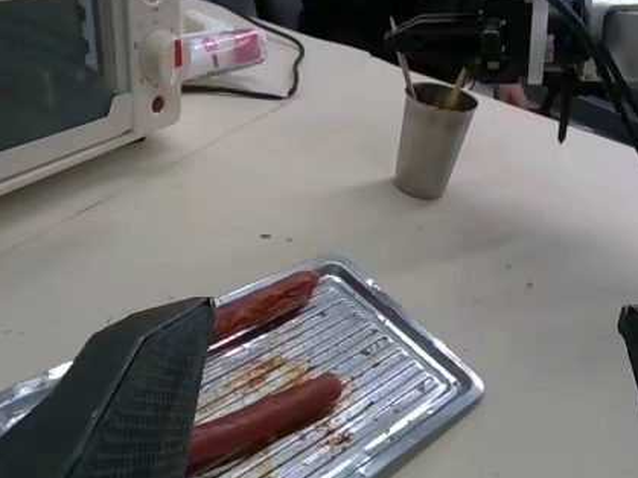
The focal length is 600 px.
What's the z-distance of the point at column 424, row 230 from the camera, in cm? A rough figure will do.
I'd estimate 47 cm.
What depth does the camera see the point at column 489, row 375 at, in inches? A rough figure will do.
Depth: 14 in.
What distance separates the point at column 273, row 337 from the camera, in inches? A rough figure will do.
The depth is 14 in.
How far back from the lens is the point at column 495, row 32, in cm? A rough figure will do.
It's 40 cm away.
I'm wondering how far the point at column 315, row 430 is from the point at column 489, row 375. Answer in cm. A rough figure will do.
It's about 12 cm.
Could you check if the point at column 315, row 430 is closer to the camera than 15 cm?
no
